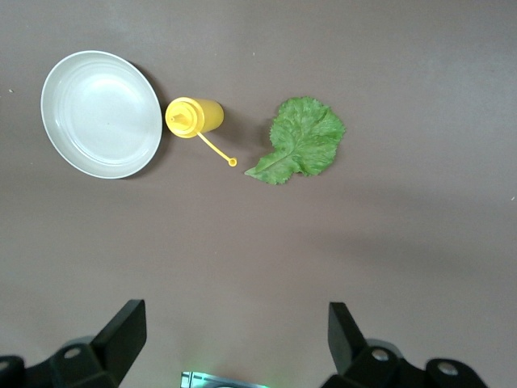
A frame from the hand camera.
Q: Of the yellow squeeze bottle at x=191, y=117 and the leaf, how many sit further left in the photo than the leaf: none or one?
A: one
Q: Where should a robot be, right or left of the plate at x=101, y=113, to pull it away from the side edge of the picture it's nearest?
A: right
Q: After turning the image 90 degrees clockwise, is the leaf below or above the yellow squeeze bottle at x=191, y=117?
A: below
